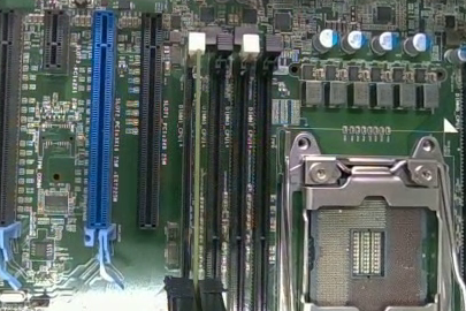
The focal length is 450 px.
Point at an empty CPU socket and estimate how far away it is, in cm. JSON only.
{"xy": [369, 240], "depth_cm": 19.7}
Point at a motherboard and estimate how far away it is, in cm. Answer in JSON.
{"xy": [66, 153], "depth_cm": 19.7}
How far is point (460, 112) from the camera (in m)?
0.20
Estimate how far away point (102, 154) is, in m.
0.19
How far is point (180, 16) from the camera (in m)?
0.20
